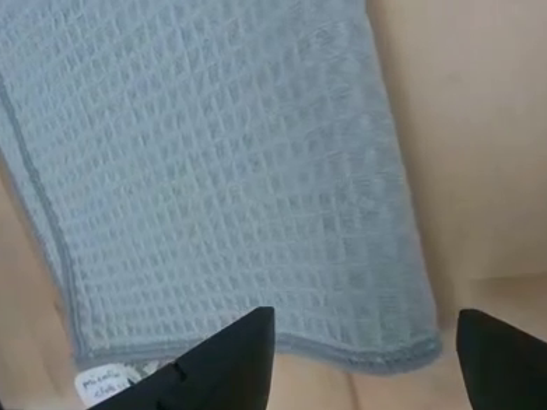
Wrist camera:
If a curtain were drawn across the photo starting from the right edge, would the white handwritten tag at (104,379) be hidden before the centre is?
No

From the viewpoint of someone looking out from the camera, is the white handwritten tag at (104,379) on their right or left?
Left

